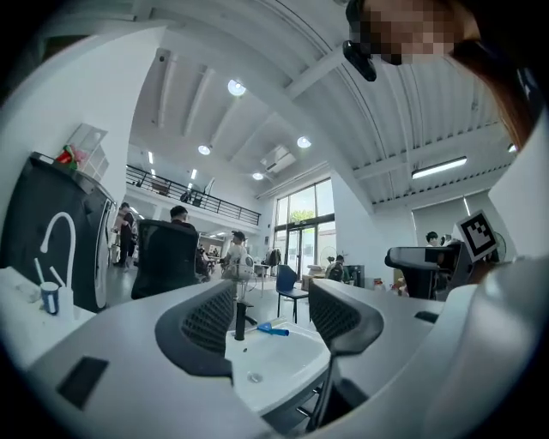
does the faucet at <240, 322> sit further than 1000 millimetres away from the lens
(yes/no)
No
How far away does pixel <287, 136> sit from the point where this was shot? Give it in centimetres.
Approximately 530.1 centimetres
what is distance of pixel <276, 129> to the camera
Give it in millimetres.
Approximately 5053 millimetres
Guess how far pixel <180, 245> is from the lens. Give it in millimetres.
Approximately 788 millimetres
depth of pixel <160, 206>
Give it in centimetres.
Approximately 495.5 centimetres
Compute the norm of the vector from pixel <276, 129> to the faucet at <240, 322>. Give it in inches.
Approximately 248.6 inches
